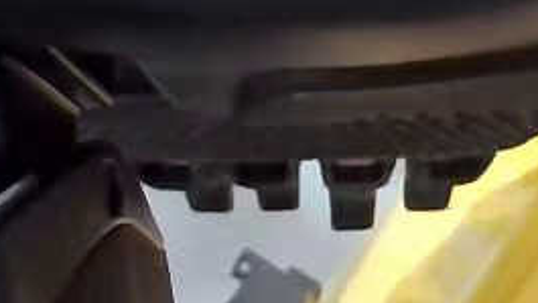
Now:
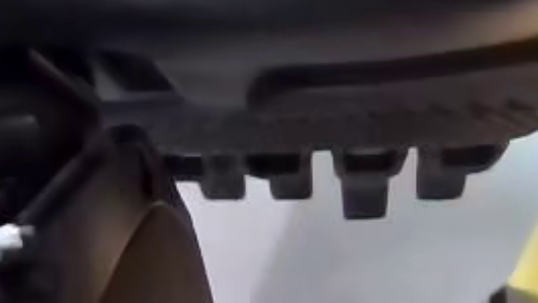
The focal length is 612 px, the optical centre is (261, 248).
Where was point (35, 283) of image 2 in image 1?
on the gripper
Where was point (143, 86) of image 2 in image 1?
on the gripper
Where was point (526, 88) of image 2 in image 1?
on the gripper
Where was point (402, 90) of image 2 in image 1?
on the gripper
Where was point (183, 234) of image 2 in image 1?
on the gripper
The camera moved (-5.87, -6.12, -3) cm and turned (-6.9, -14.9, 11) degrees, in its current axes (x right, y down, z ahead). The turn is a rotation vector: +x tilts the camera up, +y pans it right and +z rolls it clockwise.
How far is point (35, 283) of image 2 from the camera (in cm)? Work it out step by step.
Match in image 1: it moves with the camera, so can't triangulate
Depth by eye ≈ 5.0 cm
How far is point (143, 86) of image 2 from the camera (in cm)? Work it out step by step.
Match in image 1: it moves with the camera, so can't triangulate
Depth by eye ≈ 6.9 cm
